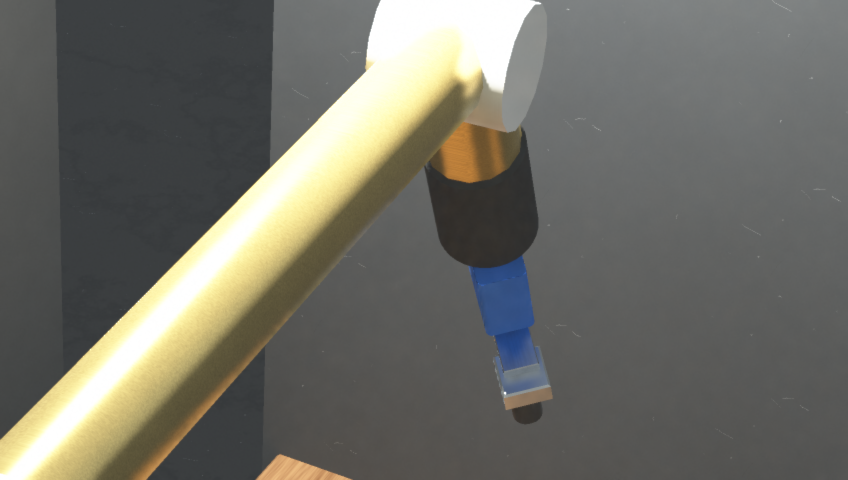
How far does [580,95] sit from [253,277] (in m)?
0.538

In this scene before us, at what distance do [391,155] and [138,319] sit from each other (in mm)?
181

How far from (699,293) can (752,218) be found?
6.2 centimetres

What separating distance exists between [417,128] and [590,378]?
497 mm

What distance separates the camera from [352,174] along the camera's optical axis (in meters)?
1.140

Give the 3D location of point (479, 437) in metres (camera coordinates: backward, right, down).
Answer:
(-1.723, 0.032, 0.115)

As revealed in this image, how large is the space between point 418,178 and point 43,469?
731 millimetres

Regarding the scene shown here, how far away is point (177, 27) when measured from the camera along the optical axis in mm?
3508

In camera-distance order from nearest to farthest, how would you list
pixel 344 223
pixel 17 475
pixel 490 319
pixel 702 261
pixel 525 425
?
pixel 17 475 → pixel 344 223 → pixel 490 319 → pixel 702 261 → pixel 525 425

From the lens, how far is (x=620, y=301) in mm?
1628

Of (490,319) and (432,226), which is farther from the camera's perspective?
(432,226)

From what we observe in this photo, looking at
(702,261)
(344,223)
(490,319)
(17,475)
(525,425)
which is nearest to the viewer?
(17,475)

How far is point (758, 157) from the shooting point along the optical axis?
5.053 feet

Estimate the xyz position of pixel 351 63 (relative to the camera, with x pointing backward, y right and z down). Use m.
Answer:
(-1.631, -0.040, -0.098)

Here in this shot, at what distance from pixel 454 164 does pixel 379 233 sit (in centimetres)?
36.1

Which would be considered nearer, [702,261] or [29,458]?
[29,458]

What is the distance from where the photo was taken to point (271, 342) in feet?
5.778

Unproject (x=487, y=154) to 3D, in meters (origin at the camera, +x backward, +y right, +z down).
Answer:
(-1.317, 0.028, -0.038)

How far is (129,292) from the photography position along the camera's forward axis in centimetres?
304.7

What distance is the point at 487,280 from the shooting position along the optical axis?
1.392 meters

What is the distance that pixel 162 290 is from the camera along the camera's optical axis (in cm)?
104.2

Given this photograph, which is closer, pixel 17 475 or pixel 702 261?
pixel 17 475

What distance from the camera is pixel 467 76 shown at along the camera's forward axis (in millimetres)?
1241
